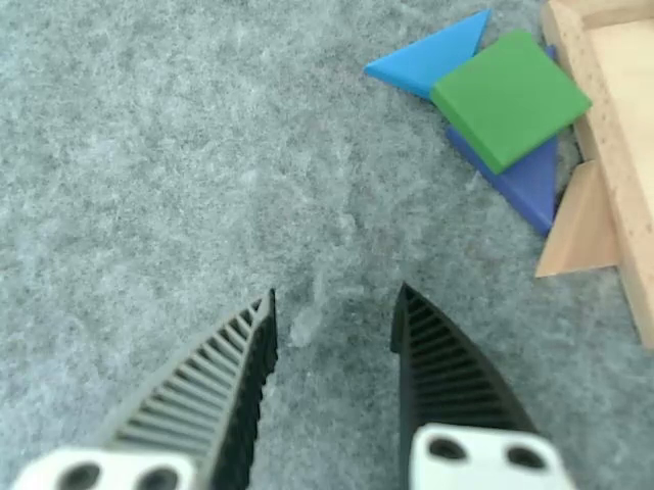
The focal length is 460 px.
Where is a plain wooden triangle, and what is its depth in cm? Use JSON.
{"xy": [582, 242], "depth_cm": 13.7}
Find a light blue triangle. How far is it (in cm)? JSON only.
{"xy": [412, 68], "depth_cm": 15.4}
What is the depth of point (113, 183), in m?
0.160
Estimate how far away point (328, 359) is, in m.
0.144
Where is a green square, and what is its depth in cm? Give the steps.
Pixel: (507, 99)
Edge pixels: (464, 136), (552, 61)
Apparent span = sqrt((552 - 464)^2 + (136 - 61)^2) = 116 px
Physical span: about 3.6 cm
Distance from the camera = focal length * physical span / apparent span = 460 * 3.6 / 116 = 14.3 cm
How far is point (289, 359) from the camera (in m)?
0.145
